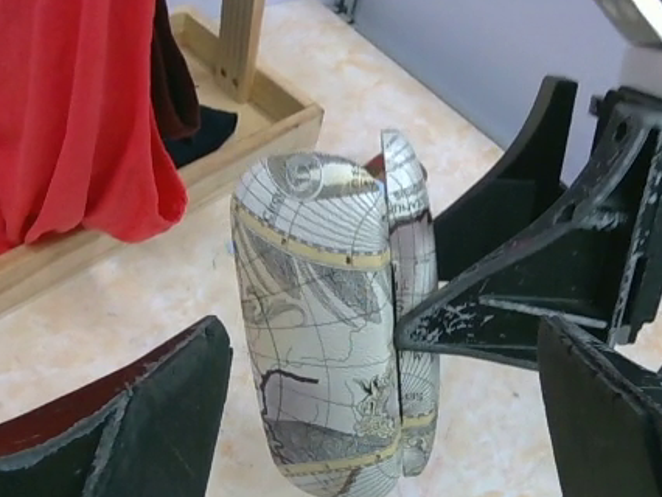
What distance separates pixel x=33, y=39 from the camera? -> 355 millimetres
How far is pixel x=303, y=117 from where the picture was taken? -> 655 millimetres
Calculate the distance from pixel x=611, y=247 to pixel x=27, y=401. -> 425 millimetres
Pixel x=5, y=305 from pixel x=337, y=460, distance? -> 361 millimetres
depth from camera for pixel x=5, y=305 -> 495 millimetres
